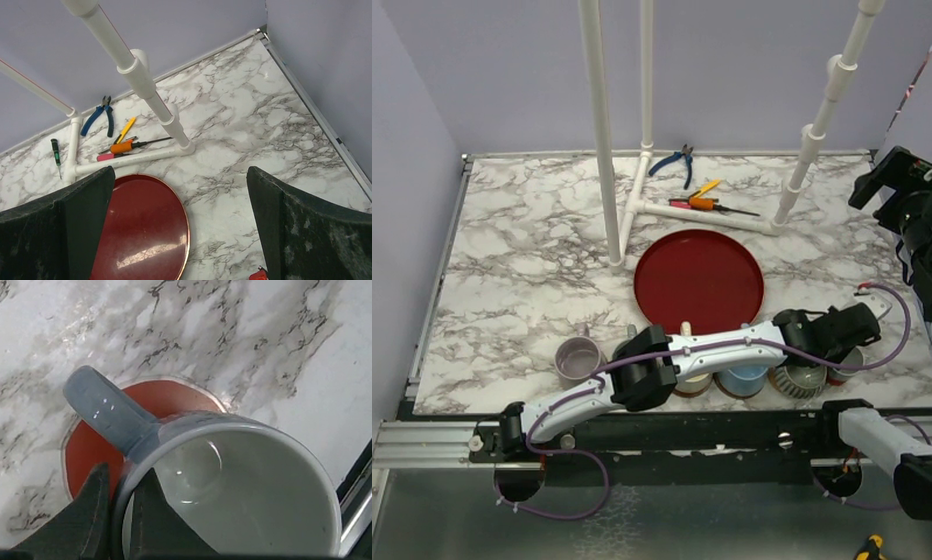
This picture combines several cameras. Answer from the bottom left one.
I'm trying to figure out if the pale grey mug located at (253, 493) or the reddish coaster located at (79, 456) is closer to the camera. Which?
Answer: The pale grey mug is nearer the lens.
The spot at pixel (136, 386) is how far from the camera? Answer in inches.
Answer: I'd estimate 8.4in.
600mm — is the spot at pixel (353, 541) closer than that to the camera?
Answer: Yes.
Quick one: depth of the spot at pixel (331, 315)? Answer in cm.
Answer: About 23.4cm from the camera.
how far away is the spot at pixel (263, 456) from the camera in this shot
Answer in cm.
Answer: Approximately 15.4cm.
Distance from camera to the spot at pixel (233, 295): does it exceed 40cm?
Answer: No.
